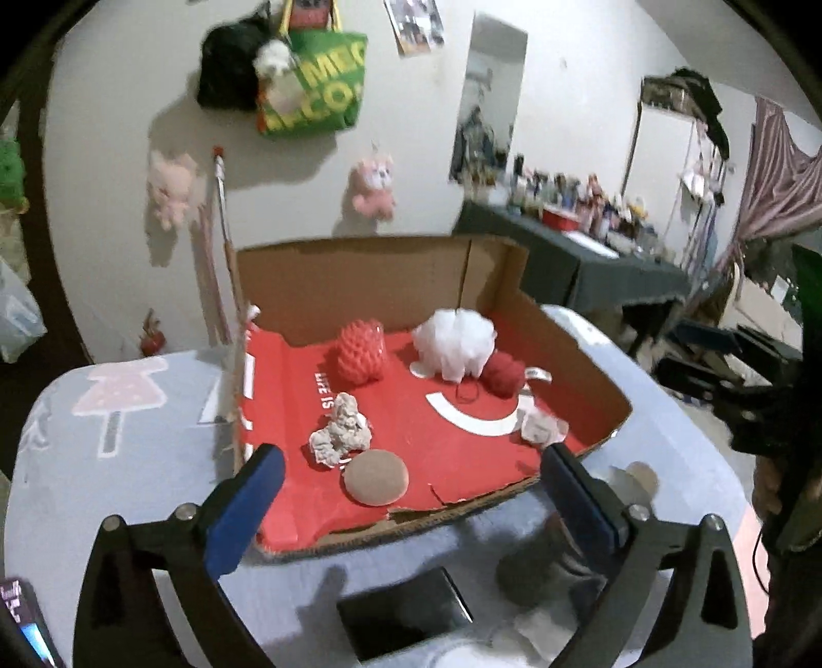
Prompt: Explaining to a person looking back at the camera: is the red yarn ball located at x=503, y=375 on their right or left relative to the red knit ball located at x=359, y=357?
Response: left

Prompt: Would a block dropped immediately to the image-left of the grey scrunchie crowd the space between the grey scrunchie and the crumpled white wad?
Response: no

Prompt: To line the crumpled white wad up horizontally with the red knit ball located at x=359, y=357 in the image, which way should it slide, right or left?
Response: left

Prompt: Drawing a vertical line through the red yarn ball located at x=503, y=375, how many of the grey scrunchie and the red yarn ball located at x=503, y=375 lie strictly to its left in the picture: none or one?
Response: one

